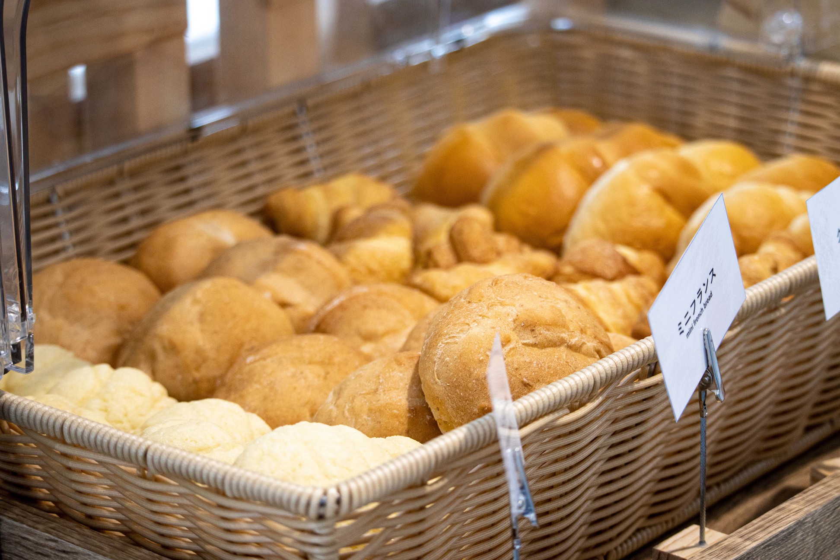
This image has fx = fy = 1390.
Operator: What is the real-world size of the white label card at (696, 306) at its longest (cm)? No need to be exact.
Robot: 10 centimetres.
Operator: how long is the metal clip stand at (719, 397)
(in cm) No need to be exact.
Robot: 10 centimetres.
